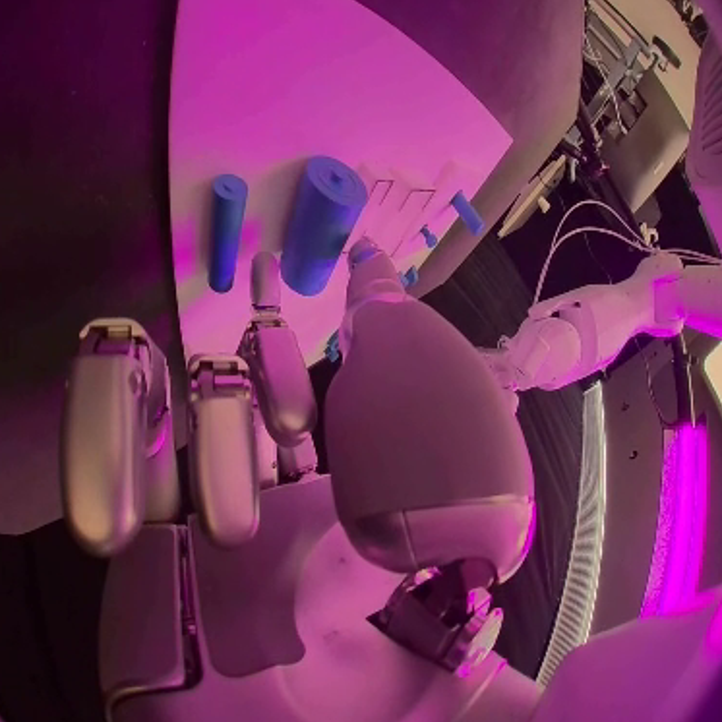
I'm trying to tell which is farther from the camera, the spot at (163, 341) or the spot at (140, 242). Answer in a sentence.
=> In terms of distance to the camera, between the spot at (163, 341) and the spot at (140, 242) the larger belongs to the spot at (163, 341).
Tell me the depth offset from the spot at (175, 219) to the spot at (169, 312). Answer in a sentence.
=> From the camera, the spot at (169, 312) is more distant than the spot at (175, 219) by 40 mm.
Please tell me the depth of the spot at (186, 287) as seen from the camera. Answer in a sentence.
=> The spot at (186, 287) sits 113 mm from the camera.
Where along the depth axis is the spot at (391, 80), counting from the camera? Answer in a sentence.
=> In this image, the depth of the spot at (391, 80) is roughly 98 mm.
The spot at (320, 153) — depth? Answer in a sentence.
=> Relative to the camera, the spot at (320, 153) sits at a depth of 110 mm.
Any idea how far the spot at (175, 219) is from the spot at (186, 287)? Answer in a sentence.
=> The segment joining the spot at (175, 219) and the spot at (186, 287) has a length of 39 mm.
